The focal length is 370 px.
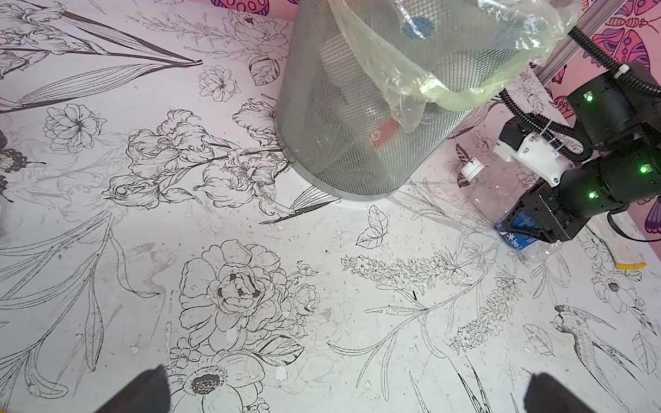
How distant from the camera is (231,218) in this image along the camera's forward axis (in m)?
0.417

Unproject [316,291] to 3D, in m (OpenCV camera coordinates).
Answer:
(-0.015, 0.085, 0.406)

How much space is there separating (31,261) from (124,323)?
0.317 ft

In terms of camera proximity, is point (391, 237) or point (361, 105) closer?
point (361, 105)

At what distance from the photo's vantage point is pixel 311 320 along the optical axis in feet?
1.277

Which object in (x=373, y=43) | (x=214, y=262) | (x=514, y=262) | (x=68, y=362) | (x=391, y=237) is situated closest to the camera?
(x=373, y=43)

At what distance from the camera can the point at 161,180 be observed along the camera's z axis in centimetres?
41.3

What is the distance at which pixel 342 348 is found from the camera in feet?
1.263

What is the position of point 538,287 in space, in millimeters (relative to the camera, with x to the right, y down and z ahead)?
(296, 106, 510)

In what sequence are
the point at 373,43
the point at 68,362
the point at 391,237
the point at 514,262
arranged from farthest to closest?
the point at 514,262, the point at 391,237, the point at 68,362, the point at 373,43

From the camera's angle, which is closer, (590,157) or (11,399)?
(11,399)

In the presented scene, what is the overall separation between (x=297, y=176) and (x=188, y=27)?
0.281 m

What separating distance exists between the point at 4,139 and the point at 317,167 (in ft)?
1.044

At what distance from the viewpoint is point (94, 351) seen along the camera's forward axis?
0.321m

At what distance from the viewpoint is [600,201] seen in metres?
0.390

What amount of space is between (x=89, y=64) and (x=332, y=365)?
0.438 m

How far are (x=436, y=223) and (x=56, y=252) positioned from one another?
428mm

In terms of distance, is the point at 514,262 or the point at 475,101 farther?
the point at 514,262

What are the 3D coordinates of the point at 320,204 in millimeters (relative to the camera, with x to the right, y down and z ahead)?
(-11, -3, 463)

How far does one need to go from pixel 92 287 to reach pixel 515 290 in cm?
49.0

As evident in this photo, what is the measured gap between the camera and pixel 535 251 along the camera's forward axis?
0.541 meters

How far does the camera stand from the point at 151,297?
13.92 inches

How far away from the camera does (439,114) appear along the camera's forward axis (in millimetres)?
325
